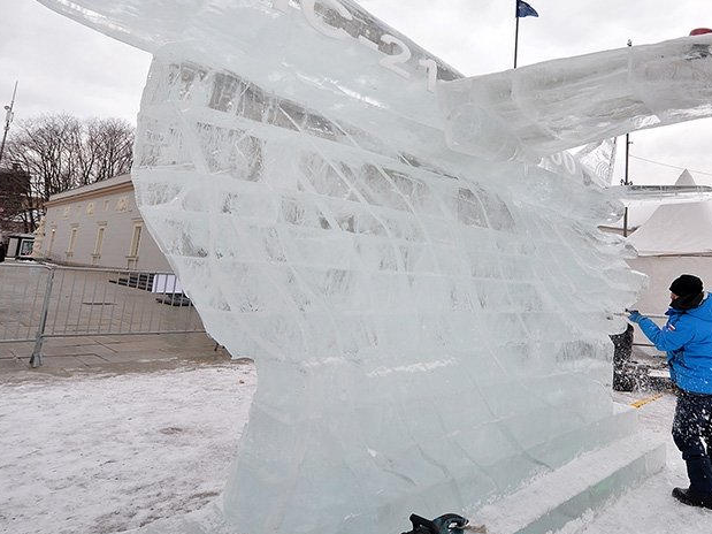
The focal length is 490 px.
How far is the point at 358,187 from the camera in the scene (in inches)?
90.6

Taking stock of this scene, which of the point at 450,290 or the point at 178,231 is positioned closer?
the point at 178,231

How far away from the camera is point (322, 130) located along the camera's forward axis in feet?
7.24

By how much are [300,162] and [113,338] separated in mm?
7905

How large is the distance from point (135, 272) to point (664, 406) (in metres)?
7.62

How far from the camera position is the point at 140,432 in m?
4.50

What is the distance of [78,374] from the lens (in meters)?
6.38

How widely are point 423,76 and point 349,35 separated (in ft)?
1.54

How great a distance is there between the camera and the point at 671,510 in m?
3.15

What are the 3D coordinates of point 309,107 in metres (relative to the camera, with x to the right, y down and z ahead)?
(-0.19, -0.71, 2.17)

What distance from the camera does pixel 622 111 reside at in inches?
89.8

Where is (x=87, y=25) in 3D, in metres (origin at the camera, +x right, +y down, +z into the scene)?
(-0.91, -0.84, 1.79)

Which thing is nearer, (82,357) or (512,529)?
(512,529)

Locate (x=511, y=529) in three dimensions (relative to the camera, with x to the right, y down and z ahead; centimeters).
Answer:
(78, 129, 245)

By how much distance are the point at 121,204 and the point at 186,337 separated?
56.4 ft

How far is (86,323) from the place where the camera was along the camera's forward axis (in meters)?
10.1

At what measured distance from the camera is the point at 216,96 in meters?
1.90

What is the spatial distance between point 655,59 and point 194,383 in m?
5.86

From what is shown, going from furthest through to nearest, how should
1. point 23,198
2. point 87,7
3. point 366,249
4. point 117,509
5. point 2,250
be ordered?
point 23,198
point 2,250
point 117,509
point 366,249
point 87,7

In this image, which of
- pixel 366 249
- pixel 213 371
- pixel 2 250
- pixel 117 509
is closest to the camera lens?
pixel 366 249

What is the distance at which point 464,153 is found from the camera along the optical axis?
259 centimetres

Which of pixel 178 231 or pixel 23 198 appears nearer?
pixel 178 231

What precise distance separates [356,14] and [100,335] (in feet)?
25.3
